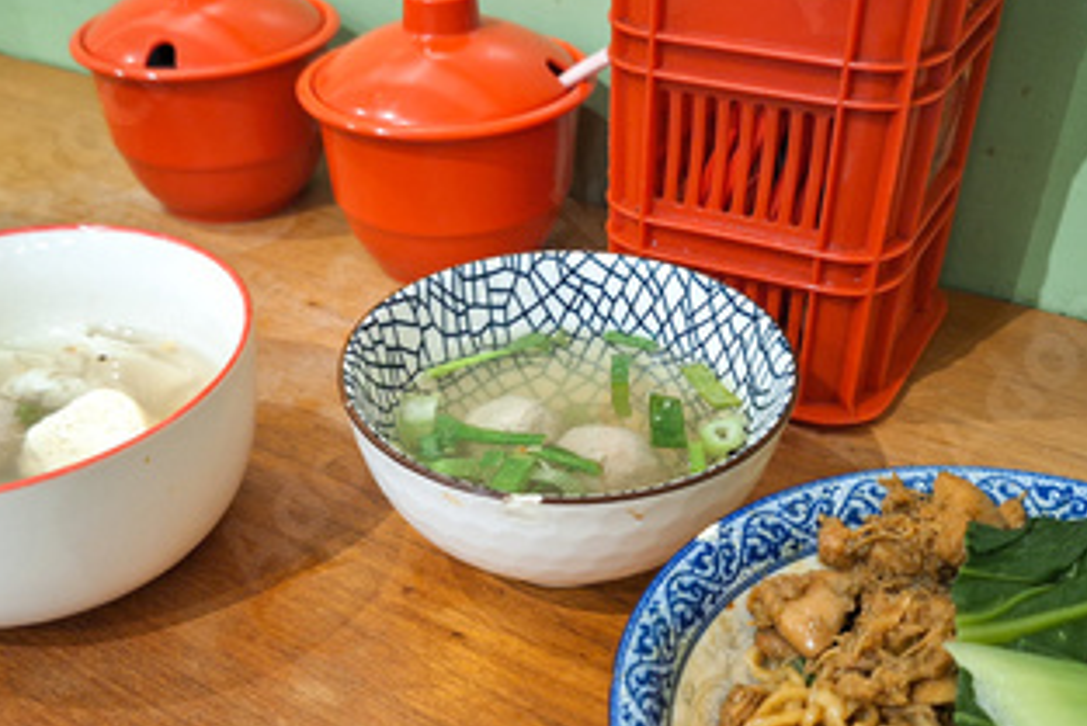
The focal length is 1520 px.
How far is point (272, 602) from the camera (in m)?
0.437
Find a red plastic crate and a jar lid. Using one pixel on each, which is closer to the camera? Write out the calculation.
Red plastic crate: at (790, 147), depth ≈ 44.7 cm
Jar lid: at (442, 67), depth ≈ 52.2 cm
Depths: 44.7 < 52.2
Closer to the camera: red plastic crate
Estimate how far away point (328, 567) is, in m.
0.448
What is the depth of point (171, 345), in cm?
47.2
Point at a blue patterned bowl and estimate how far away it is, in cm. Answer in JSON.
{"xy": [581, 314], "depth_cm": 47.6}
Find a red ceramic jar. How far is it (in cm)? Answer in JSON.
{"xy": [446, 130], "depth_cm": 51.2}
